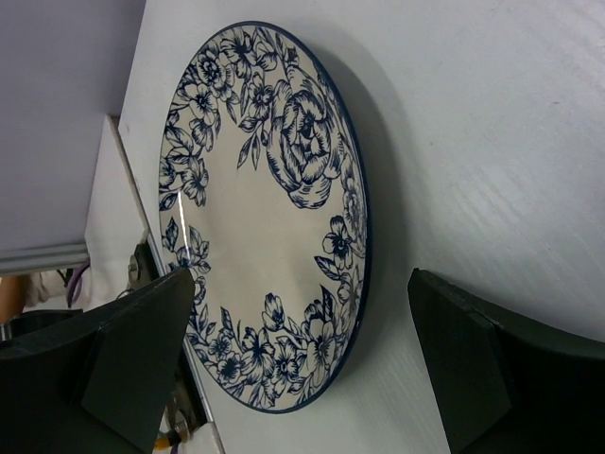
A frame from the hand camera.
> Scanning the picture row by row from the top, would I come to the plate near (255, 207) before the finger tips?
yes
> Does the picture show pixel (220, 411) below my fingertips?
yes
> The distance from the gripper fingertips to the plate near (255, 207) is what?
roughly 84 millimeters
